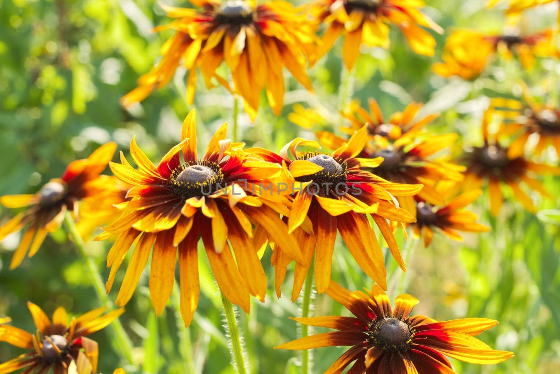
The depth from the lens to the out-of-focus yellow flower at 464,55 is 63.1 centimeters.
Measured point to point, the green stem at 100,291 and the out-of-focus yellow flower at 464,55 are 35.1 centimeters apart.
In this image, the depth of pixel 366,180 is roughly 36.1 centimeters.
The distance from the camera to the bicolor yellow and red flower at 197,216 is 34.0 centimeters.
